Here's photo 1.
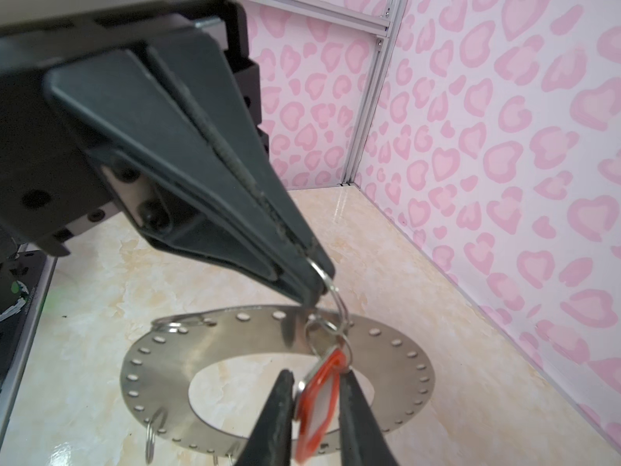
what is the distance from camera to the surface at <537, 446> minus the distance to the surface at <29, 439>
78 mm
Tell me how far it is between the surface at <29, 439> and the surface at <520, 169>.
763 mm
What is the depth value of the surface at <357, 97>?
763 mm
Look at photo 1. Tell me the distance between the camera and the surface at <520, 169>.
465 mm
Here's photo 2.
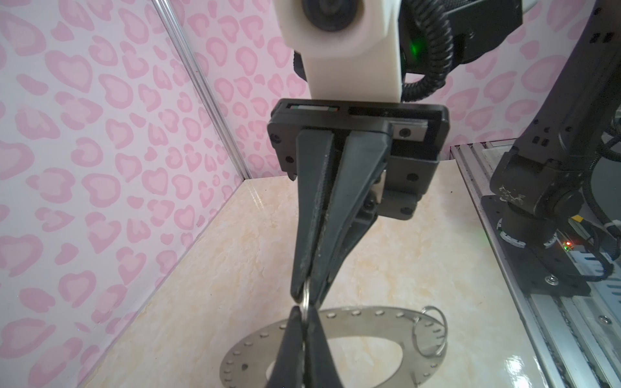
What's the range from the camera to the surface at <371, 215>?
136 mm
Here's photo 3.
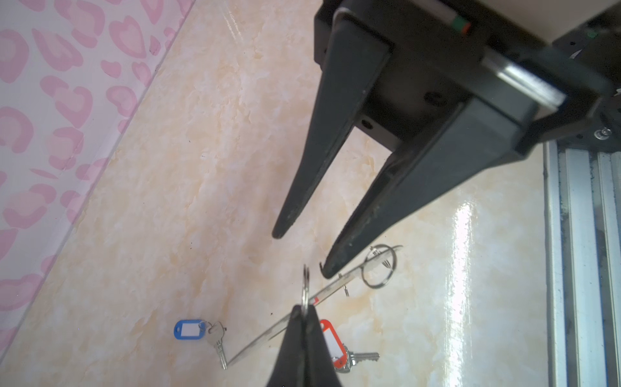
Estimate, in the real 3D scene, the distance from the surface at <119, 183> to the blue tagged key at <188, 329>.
296 mm
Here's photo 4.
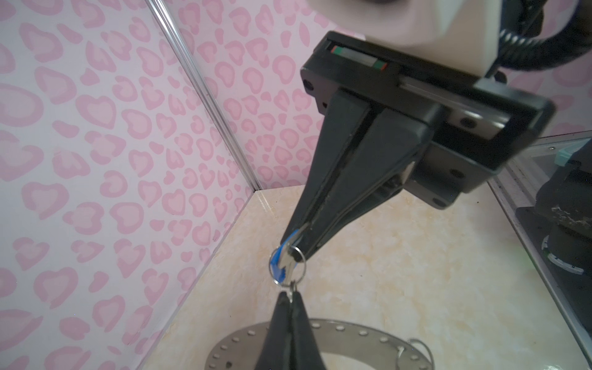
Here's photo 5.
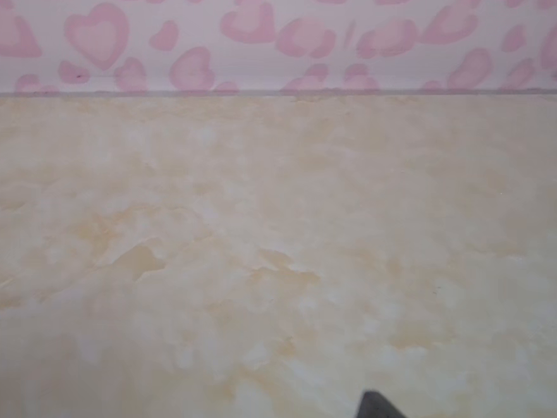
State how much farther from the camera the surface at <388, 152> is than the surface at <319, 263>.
125 mm
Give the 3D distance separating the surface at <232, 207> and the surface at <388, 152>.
198 mm
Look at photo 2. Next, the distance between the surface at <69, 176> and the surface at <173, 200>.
225 mm
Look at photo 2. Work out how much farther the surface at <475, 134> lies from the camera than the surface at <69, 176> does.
158 mm
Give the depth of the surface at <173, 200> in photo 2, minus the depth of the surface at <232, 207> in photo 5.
240 mm
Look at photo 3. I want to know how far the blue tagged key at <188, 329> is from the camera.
297 mm
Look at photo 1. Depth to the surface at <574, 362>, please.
426 mm
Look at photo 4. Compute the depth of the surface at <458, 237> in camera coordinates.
400 mm
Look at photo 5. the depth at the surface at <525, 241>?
455 mm
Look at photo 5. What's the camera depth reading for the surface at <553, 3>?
611 mm
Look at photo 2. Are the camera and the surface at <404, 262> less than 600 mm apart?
Yes
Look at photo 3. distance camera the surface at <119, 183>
414 mm
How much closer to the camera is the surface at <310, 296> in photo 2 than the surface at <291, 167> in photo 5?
356 mm
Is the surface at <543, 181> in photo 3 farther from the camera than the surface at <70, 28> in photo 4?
No
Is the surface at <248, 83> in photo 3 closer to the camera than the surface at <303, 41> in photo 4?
Yes
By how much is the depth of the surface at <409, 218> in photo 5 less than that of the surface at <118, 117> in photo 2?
80 mm
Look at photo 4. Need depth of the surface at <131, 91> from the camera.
532 mm
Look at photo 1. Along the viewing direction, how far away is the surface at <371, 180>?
816 mm
